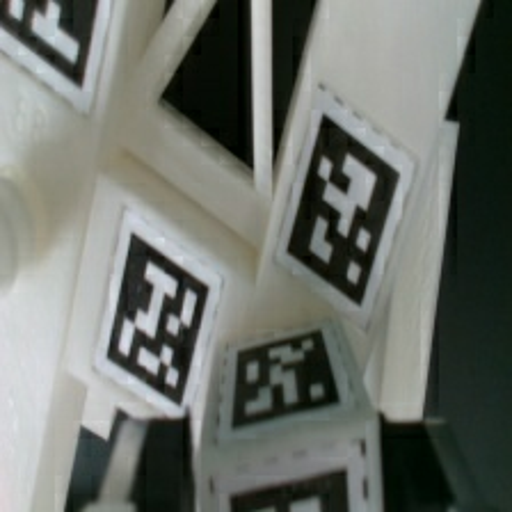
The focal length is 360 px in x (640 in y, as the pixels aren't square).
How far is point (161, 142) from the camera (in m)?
0.09
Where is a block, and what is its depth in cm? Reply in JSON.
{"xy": [293, 426], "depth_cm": 6.1}
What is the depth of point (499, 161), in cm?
18.1
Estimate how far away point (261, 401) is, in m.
0.07
